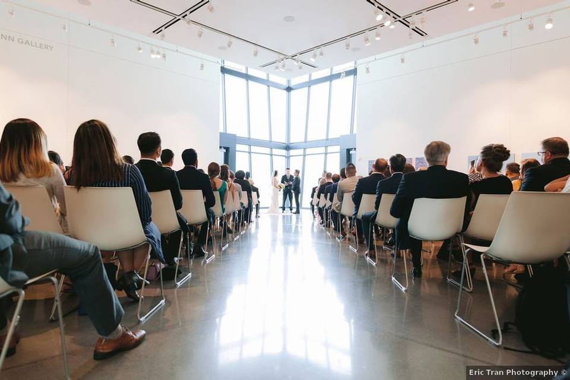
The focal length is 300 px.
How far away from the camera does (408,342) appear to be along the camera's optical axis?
178cm

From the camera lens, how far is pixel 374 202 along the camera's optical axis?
13.3 feet

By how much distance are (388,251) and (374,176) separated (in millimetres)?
1140

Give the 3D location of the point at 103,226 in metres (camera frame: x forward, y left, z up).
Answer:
(1.90, 1.13, -0.23)

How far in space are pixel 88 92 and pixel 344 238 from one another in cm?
746

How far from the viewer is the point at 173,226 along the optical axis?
2.74 meters

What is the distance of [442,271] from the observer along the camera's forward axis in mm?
3404

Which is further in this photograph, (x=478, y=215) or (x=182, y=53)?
(x=182, y=53)

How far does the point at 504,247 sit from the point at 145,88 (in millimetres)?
9574

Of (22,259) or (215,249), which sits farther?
(215,249)

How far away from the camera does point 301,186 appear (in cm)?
1373

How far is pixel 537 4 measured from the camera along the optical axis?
529cm

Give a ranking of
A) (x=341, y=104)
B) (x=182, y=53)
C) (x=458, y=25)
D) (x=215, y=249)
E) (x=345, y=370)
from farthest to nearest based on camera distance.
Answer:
1. (x=341, y=104)
2. (x=182, y=53)
3. (x=458, y=25)
4. (x=215, y=249)
5. (x=345, y=370)

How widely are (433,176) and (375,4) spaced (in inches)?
165

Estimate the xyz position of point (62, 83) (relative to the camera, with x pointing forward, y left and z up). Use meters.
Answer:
(7.49, 5.49, 2.63)

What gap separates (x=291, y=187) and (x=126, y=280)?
30.7ft

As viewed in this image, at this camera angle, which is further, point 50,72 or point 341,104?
point 341,104

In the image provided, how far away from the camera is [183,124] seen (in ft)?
32.3

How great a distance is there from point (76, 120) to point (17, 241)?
8.05 metres

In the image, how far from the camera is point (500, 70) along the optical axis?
7758 mm

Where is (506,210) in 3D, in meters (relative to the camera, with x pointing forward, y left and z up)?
(1.84, -1.34, -0.12)

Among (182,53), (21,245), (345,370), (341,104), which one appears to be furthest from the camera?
(341,104)

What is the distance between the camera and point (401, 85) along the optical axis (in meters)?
9.64
